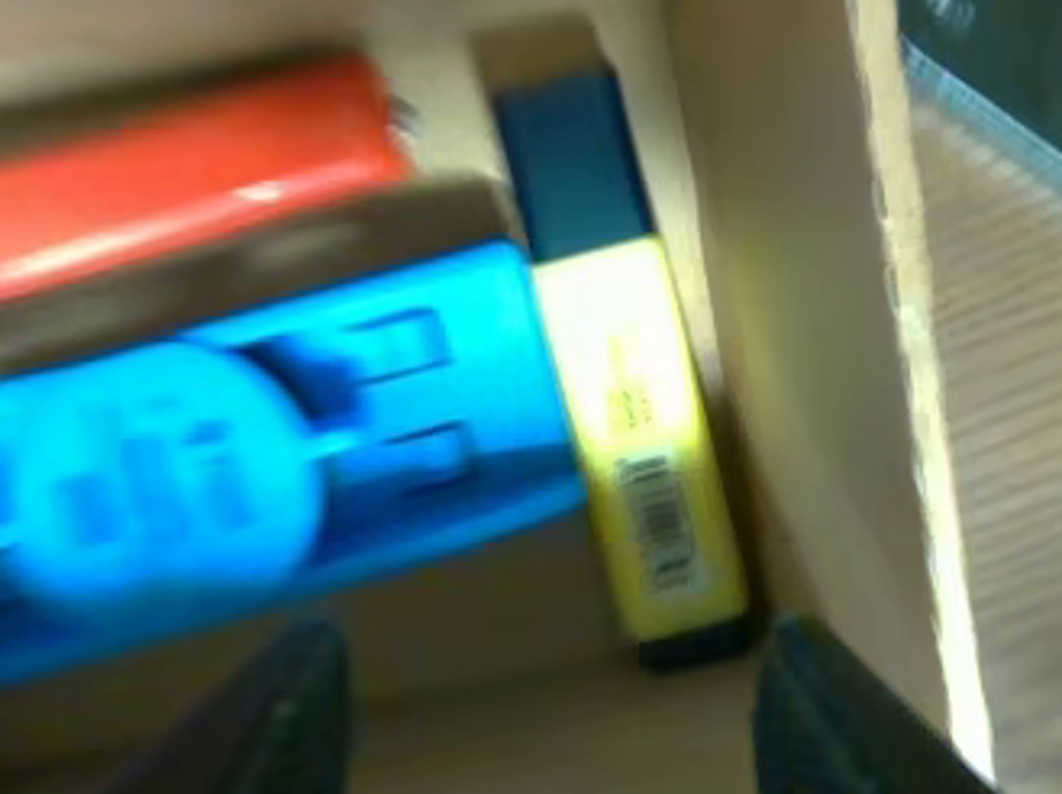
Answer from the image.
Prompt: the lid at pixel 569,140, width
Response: 0.022 m

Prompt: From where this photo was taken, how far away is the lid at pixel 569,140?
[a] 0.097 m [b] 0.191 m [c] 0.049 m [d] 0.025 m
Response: [b] 0.191 m

